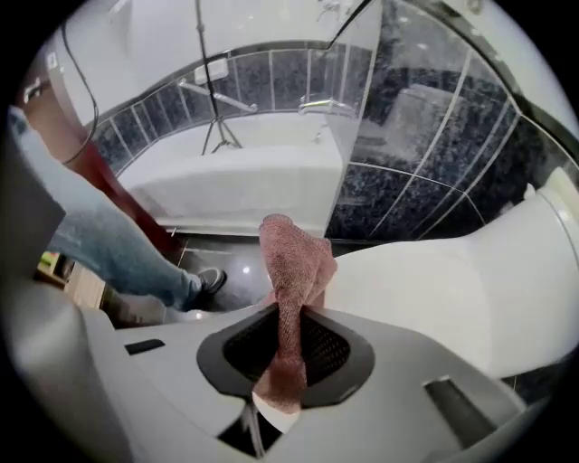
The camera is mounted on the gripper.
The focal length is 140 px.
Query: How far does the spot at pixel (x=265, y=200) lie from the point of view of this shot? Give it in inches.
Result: 19.7 in
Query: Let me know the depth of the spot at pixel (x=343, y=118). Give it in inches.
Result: 13.5 in
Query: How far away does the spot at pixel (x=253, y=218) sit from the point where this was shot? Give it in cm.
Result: 59.4 cm
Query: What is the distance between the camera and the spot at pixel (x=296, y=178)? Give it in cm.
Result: 41.7 cm
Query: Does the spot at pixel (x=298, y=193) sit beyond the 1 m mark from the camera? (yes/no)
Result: No
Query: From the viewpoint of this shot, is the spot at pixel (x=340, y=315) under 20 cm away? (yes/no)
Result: Yes
